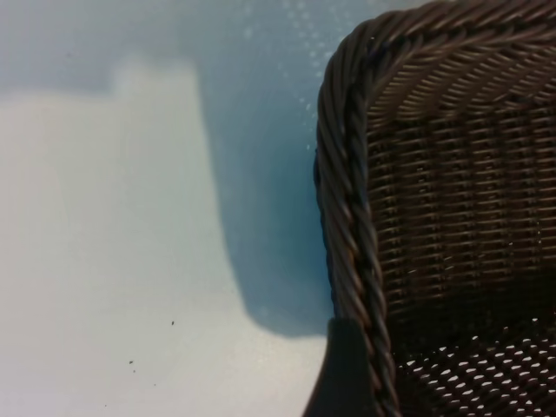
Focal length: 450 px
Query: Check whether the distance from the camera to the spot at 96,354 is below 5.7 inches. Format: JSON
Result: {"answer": false}
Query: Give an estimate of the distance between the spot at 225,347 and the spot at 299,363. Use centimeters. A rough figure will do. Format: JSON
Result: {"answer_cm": 4}
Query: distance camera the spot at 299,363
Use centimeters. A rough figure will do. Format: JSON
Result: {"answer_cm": 25}
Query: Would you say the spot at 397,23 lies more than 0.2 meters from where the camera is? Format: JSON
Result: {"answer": false}
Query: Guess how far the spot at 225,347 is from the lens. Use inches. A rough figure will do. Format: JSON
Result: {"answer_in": 9}
